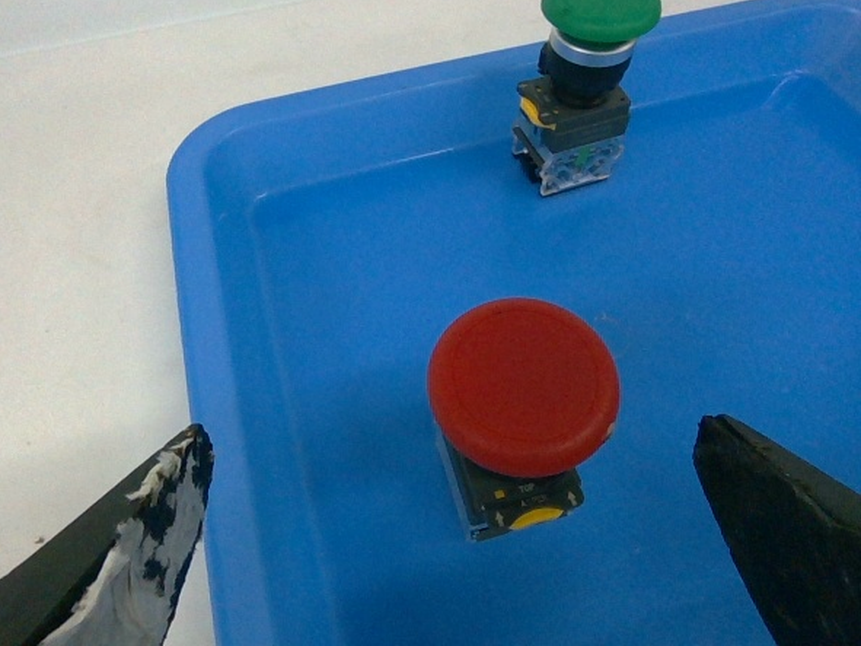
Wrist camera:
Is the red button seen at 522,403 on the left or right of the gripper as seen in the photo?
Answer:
Right
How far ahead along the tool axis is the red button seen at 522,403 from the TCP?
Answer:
1.5 cm
